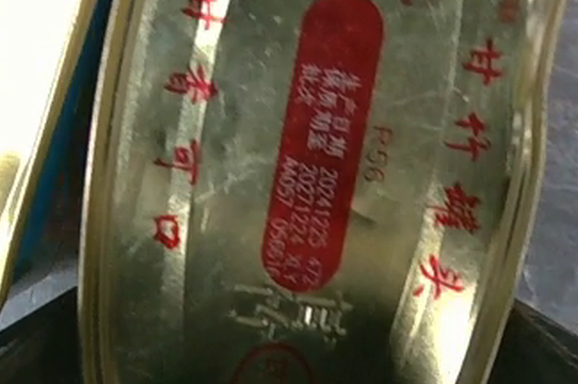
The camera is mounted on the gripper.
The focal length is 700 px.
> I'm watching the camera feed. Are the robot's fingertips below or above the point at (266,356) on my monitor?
Above
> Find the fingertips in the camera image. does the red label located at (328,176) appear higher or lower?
Higher
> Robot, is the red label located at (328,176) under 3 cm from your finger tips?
No
